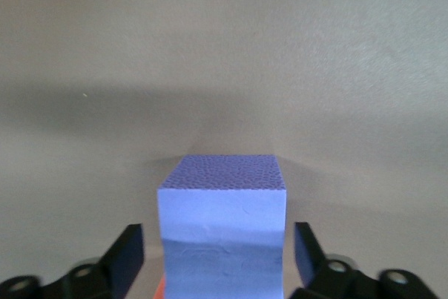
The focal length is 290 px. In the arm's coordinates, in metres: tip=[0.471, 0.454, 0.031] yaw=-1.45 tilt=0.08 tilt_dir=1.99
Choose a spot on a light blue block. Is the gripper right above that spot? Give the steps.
Light blue block: at (222, 202)
Where the gripper would land: (218, 230)
Offset right in the picture ≈ 0.007 m
Offset up in the picture ≈ 0.030 m
Picture right, in the arm's axes = (cos(yaw), sin(yaw)) = (cos(-1.45), sin(-1.45)) = (0.121, -0.993)
Picture up, in the arm's axes = (-sin(yaw), cos(yaw)) = (0.993, 0.121)
Move = offset right * picture right + offset up * picture up = 0.007 * (0.121, -0.993) + 0.030 * (0.993, 0.121) = (0.031, -0.003) m
New position = tip + move = (0.471, 0.454) + (0.031, -0.003) = (0.502, 0.451) m
Distance to move = sqrt(0.031^2 + (-0.003)^2) = 0.031 m
Lined up (within 0.02 m)? 0.031 >= 0.02, so no
